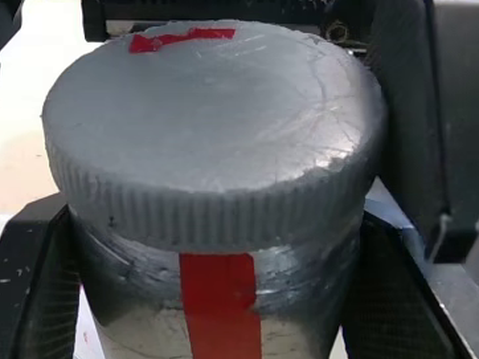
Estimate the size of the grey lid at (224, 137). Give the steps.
True size: about 4.2 cm
Endpoints: (45, 137), (381, 137)
Size in the image = 381 - 45 = 336 px
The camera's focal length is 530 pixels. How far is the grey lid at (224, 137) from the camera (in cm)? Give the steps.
Depth = focal length * true size / size in the image = 530 * 4.2 / 336 = 6.6 cm
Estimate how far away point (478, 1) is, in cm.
6.1
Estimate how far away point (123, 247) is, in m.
0.066
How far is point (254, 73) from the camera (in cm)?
7.3
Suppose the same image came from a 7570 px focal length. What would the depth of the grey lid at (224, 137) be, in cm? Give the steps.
Depth = focal length * true size / size in the image = 7570 * 4.2 / 336 = 94.6 cm
